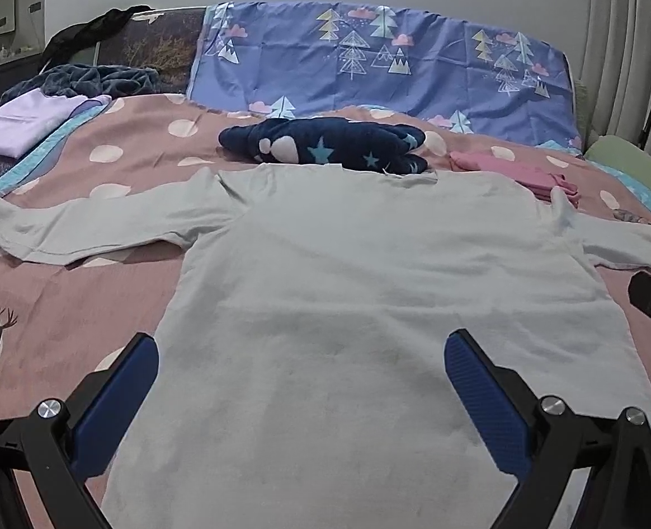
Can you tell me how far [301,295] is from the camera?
285mm

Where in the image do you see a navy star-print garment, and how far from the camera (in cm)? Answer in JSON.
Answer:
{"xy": [325, 141], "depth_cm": 57.0}

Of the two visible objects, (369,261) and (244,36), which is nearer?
(369,261)

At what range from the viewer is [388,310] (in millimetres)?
280

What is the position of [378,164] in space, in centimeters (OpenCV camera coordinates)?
(8.6, -15.9, 53.5)

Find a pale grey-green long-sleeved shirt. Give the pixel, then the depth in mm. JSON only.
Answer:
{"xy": [364, 276], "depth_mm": 313}

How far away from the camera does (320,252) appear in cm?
33.6

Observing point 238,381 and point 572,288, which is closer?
point 238,381

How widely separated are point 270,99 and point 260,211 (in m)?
0.821

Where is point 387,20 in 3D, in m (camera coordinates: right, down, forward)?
(0.240, -0.859, 0.996)

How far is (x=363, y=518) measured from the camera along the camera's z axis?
150 millimetres

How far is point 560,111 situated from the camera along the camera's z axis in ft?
3.420

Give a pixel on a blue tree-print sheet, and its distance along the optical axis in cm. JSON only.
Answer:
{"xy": [381, 57], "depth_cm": 102.8}

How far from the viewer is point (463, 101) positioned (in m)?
1.064

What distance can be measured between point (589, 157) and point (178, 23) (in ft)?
5.626

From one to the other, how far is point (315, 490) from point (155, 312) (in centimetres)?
18.5

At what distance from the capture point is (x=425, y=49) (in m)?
1.024

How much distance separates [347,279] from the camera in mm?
308

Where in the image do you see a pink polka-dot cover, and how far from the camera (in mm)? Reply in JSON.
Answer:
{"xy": [45, 309], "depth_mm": 245}

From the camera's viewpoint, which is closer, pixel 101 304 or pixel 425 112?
pixel 101 304

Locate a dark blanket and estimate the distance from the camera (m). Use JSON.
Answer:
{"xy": [95, 77], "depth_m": 0.855}

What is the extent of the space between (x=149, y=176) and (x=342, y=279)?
15.52 inches
